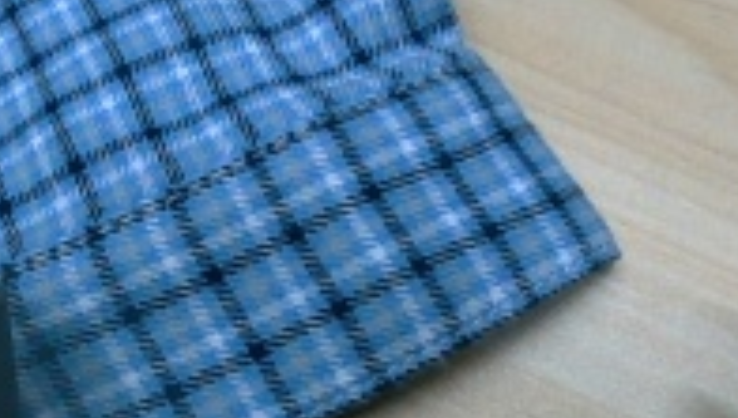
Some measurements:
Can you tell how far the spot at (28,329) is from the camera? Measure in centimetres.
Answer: Close to 9.9 centimetres.
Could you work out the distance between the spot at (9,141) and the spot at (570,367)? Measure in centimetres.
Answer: Roughly 8.1 centimetres.
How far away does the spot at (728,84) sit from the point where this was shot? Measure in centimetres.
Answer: It's 13.3 centimetres away.
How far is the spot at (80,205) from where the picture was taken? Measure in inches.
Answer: Its depth is about 4.1 inches.
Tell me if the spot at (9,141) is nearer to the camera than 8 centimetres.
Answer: no
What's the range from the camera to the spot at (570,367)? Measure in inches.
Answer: The depth is 4.2 inches.
